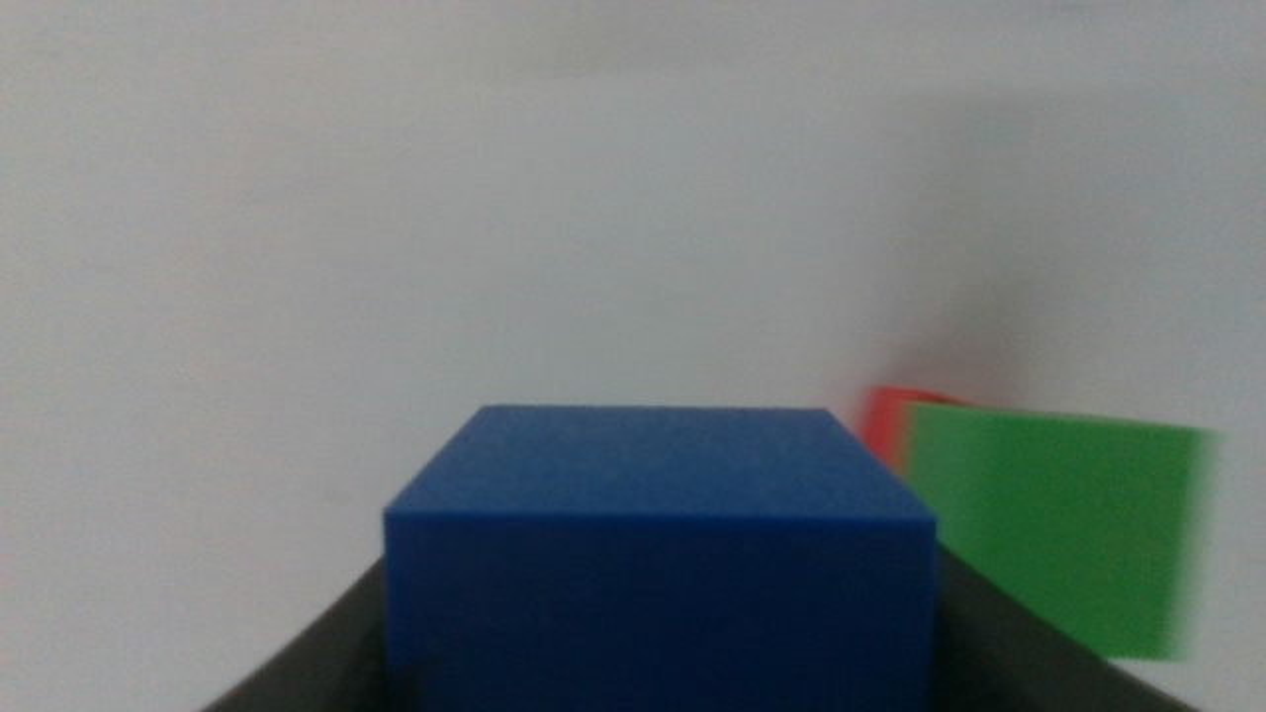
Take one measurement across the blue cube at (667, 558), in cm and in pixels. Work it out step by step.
Real size ≈ 5.5 cm
Edge pixels: (386, 558), (934, 558)
Size in pixels = 934 − 386 = 548 px
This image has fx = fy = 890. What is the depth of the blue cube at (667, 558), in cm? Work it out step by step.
Depth = focal length × real size / size in pixels = 890 × 5.5 / 548 = 8.9 cm
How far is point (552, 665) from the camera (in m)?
0.09
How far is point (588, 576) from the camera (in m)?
0.09
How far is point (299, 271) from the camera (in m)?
0.28
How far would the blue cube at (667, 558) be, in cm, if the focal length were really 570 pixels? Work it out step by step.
Depth = focal length × real size / size in pixels = 570 × 5.5 / 548 = 5.7 cm
